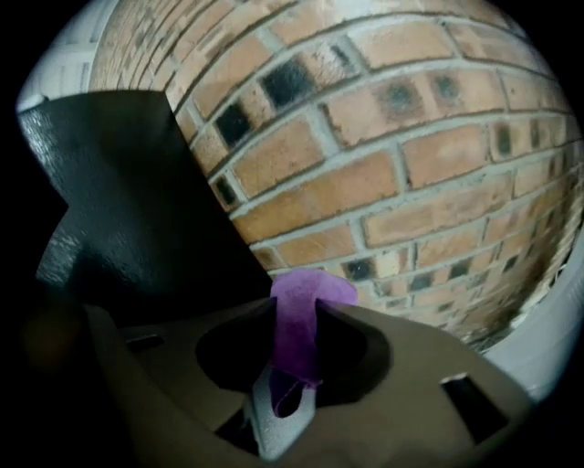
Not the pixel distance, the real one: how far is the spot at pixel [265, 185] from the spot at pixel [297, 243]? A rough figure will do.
90 mm

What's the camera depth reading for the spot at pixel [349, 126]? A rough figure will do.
104 mm

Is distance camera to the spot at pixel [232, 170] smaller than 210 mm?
yep

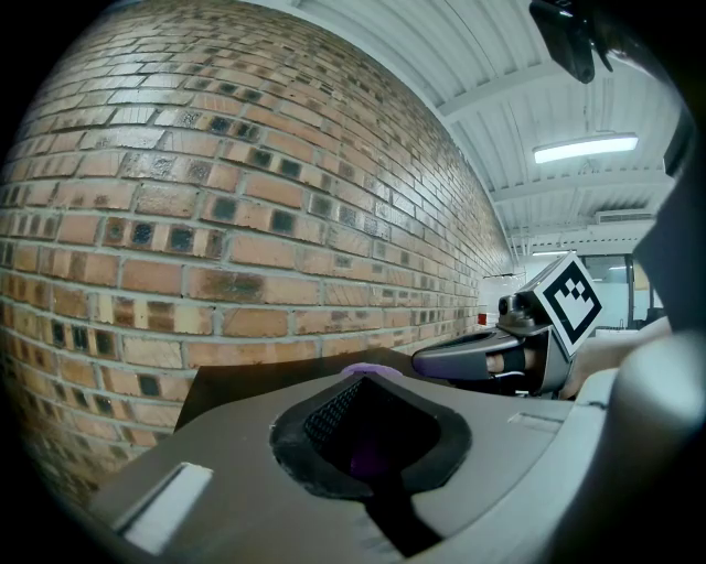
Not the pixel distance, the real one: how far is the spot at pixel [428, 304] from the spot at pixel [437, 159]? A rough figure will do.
772 mm

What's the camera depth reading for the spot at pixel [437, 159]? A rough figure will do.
715 mm

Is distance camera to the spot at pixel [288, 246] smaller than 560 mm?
yep

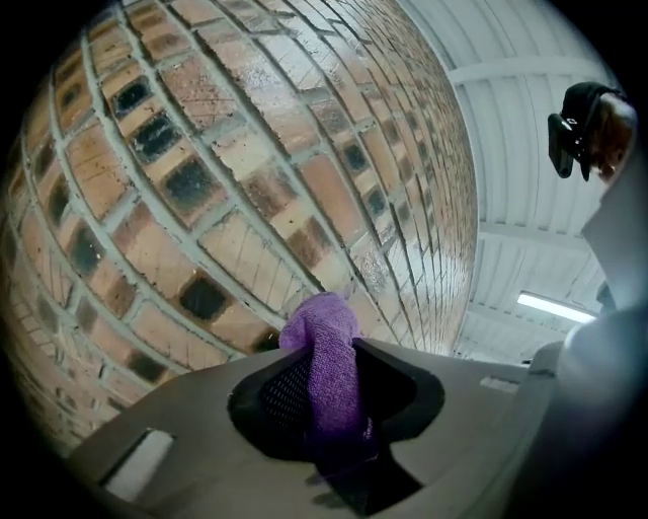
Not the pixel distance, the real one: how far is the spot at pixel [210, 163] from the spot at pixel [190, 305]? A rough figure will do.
132 mm

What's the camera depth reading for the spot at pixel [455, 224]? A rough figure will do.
512 mm

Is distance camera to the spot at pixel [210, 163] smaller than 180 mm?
yep

